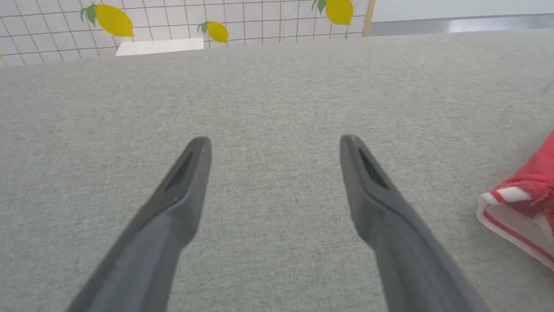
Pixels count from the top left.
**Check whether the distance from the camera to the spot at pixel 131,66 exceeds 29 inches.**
Nope

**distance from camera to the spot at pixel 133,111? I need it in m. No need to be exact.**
0.27

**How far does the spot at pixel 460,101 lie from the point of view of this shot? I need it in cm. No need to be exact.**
29

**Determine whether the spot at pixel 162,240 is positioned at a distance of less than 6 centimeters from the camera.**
Nope

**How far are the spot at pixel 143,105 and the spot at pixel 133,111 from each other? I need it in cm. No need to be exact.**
1

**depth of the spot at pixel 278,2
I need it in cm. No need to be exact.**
83

